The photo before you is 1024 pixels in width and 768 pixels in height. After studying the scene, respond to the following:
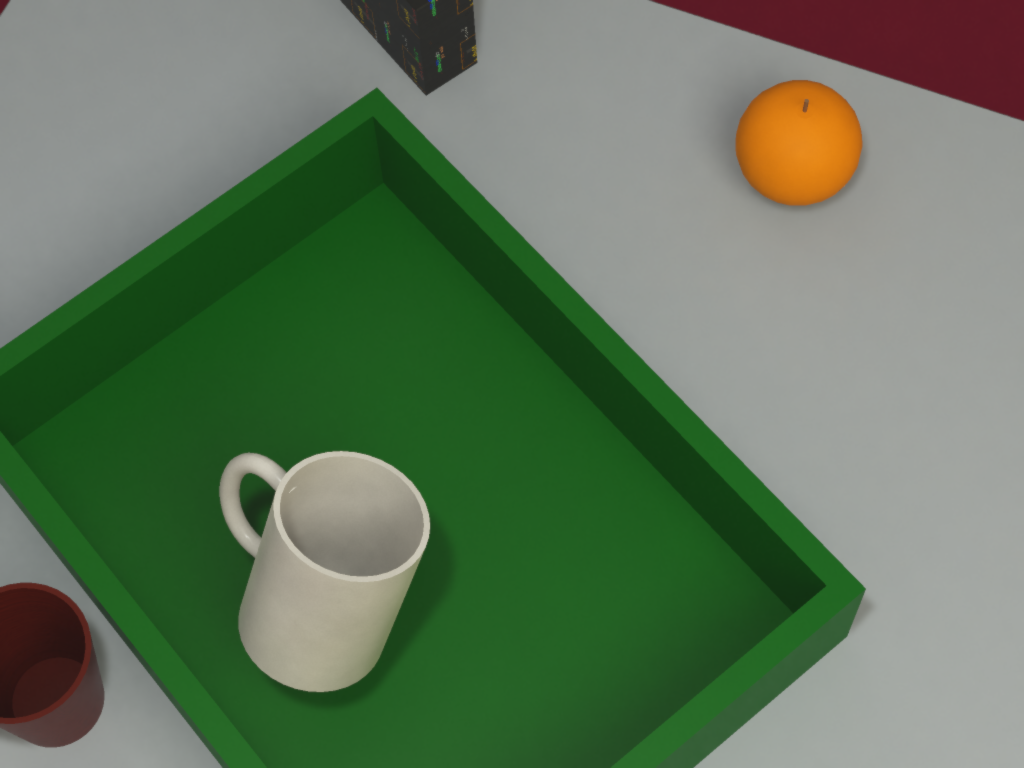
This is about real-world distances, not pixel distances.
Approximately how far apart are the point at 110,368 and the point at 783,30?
109.9 centimetres

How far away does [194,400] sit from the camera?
1.13m

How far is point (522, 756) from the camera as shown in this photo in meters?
1.03

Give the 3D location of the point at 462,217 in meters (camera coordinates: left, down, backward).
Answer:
(0.028, -0.093, -1.104)

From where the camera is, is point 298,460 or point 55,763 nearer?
point 55,763

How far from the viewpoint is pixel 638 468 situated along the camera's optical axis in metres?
1.10

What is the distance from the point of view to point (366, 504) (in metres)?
0.97

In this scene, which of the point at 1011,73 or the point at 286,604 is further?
the point at 1011,73

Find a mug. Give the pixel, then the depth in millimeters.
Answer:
(341, 534), 997 millimeters

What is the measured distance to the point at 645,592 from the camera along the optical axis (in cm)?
106.9

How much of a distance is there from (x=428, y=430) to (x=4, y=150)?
32.7cm

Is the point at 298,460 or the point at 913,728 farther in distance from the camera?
the point at 298,460

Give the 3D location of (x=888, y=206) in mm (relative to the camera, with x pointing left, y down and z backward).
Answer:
(-225, -106, -1175)

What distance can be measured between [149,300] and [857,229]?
1.364ft

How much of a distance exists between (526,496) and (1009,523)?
0.875 ft

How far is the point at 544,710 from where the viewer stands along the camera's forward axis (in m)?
1.04

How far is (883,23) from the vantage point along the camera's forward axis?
80.11 inches

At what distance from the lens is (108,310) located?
1.08 meters
